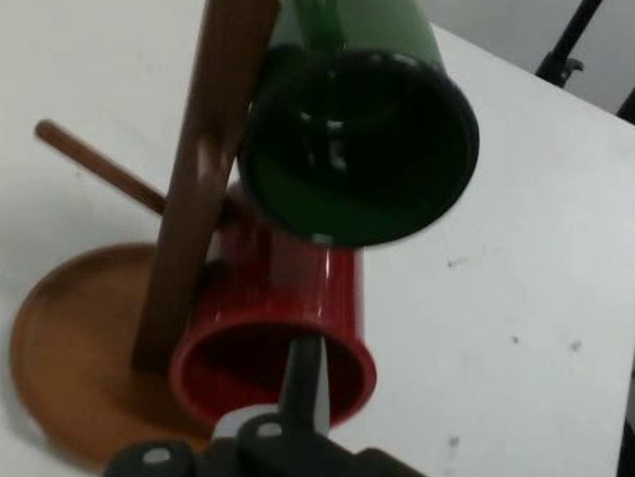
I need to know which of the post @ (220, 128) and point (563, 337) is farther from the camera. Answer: point (563, 337)
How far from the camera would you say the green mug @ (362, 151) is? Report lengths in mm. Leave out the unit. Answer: 384
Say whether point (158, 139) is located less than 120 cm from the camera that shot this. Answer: Yes
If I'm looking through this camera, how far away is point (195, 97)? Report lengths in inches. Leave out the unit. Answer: 13.4
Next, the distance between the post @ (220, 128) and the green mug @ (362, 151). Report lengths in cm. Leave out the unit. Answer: 6.8
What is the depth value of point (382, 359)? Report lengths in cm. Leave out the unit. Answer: 54.8
